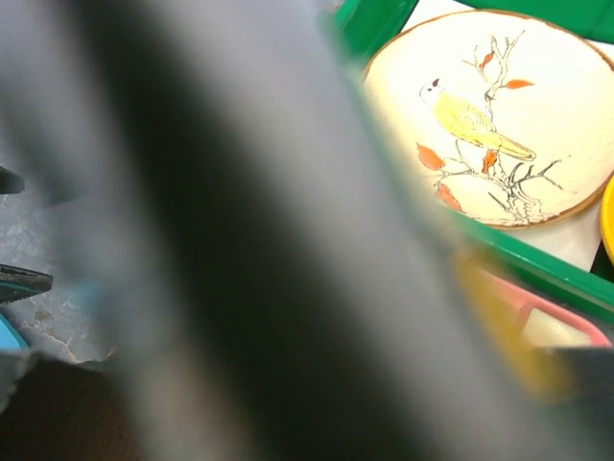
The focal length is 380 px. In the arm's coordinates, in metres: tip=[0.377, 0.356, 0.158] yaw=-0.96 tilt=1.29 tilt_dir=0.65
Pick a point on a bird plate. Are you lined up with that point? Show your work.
Bird plate: pixel (499, 115)
Where the gripper would land if lowered straight down: (327, 334)
Gap right in the image ≈ 0.144 m
Gap up in the image ≈ 0.163 m
Image right, in the arm's axes = (cos(yaw), sin(yaw)) = (cos(-0.96), sin(-0.96)) = (0.574, -0.819)
Image up, in the arm's axes = (-sin(yaw), cos(yaw)) = (0.819, 0.574)
Move = gap right × image right + gap up × image up = 0.144 × (0.574, -0.819) + 0.163 × (0.819, 0.574) = (0.216, -0.024) m
Goal = tip + move = (0.377, 0.356) + (0.216, -0.024) = (0.593, 0.332) m
Length of the move = √(0.216² + (-0.024)²) = 0.217 m
Lined up (within 0.02 m)? 0.217 ≥ 0.02, so no
